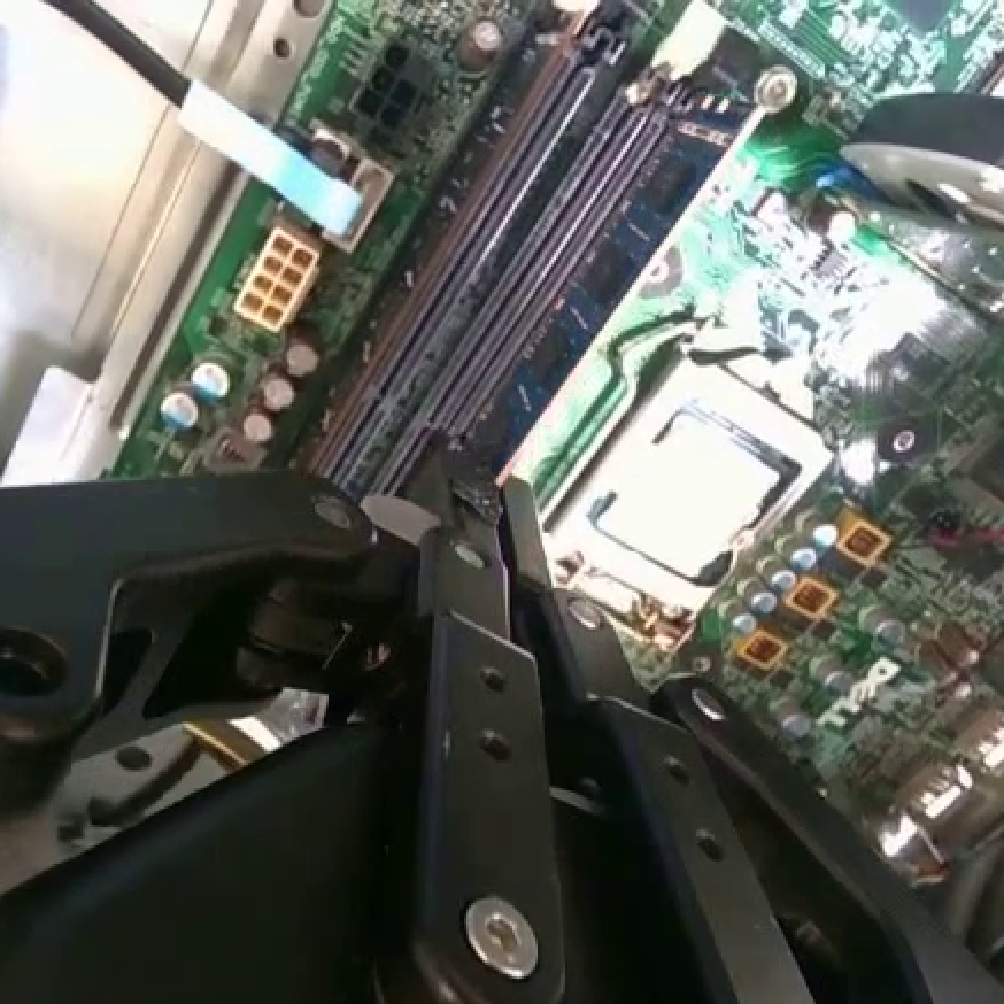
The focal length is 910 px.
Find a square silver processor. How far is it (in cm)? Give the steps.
Location: (711, 460)
Opposite edges: (606, 576), (769, 397)
Apparent size = √((769 - 606)² + (576 - 397)²) = 242 px
Actual size ≈ 5.6 cm
Depth = focal length × actual size / apparent size = 910 × 5.6 / 242 = 21.1 cm
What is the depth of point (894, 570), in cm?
23.1
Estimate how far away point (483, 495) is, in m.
0.151
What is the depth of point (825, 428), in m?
0.211
